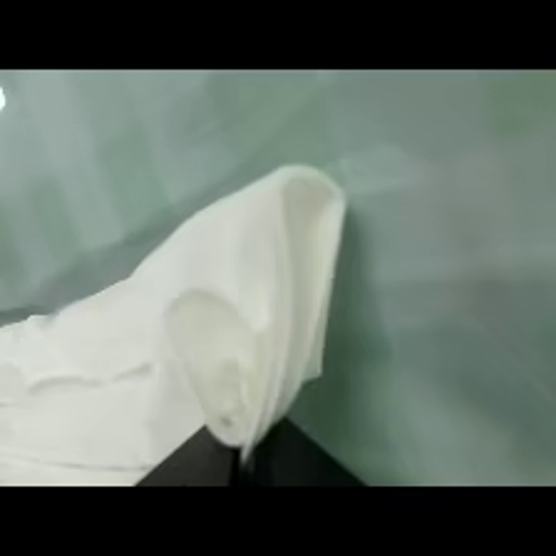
* **how much farther the surface at (122,204) is than the surface at (487,251):** 10.1 cm
* **how much farther the surface at (184,165) is than the surface at (448,274):** 5.4 cm
* **the surface at (524,254) camera range:** 12.4 cm
* **the surface at (492,306) depth (from camera):** 13.4 cm
* **the surface at (358,160) depth (from camera):** 14.4 cm
